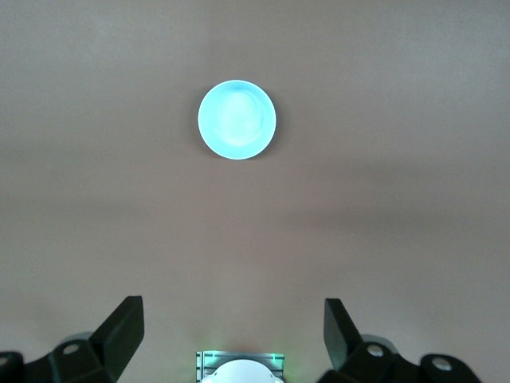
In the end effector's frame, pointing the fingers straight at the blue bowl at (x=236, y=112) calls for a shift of 0.8 inches to the left and 5.9 inches up.
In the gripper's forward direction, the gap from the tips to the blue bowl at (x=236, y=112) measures 14.3 inches.
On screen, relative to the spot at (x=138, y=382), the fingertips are higher.
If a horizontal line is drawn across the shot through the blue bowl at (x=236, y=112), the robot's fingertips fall below it.
